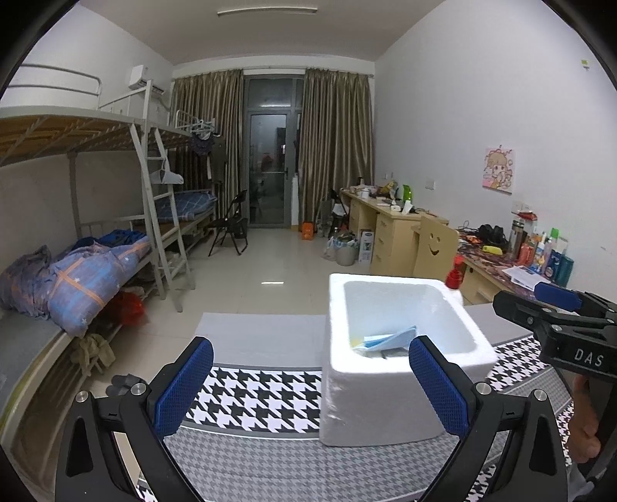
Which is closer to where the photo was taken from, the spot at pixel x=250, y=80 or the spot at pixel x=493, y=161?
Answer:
The spot at pixel x=493, y=161.
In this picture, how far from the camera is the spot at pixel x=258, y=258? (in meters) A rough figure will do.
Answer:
About 2.7 metres.
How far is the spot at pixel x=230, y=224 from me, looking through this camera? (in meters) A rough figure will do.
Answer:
About 2.9 metres.
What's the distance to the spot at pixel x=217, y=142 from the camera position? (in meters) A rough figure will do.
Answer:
About 2.8 metres.
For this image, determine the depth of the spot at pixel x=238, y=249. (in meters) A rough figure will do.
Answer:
About 2.9 metres.
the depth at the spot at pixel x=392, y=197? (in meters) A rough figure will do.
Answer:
About 2.6 metres.
